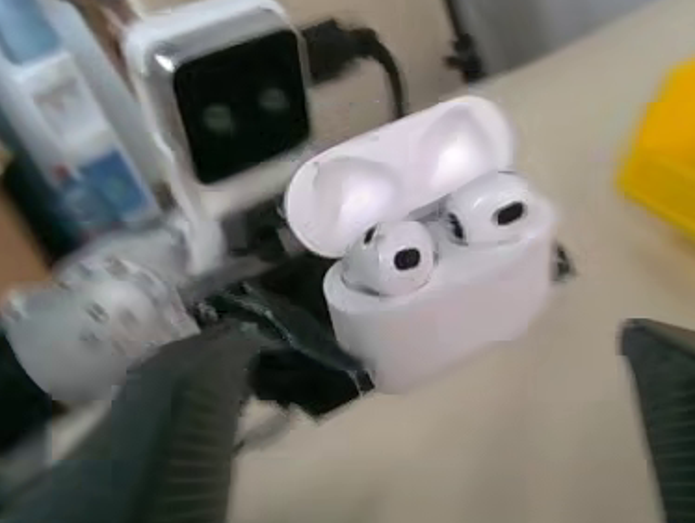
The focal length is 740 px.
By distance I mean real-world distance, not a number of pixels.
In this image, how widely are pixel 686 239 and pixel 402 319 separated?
0.272m

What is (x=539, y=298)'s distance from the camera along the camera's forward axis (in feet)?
0.529

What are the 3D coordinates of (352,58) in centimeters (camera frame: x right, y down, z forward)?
(0.2, -6.7, 25.2)

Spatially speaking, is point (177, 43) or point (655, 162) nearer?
point (177, 43)

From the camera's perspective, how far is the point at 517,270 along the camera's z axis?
155mm

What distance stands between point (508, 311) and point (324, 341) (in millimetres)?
45

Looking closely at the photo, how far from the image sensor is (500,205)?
6.16 inches

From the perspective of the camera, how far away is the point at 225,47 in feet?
0.690

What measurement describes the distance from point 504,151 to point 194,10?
0.113 m

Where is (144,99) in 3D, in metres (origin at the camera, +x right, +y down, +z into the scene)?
(-0.057, -0.045, 0.215)

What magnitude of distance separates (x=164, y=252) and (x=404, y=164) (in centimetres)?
16.7

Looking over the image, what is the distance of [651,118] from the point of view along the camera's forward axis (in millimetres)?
386

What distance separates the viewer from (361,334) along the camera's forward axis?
15.8cm

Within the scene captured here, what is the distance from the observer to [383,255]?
0.147m

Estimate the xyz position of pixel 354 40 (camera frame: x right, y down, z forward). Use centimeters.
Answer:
(0.3, -7.3, 25.1)

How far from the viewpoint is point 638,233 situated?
0.390 meters

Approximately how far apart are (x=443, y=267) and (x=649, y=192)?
270 mm

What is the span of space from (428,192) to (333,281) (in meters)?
0.029

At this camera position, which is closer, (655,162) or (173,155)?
(173,155)

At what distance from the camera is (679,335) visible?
0.089 m
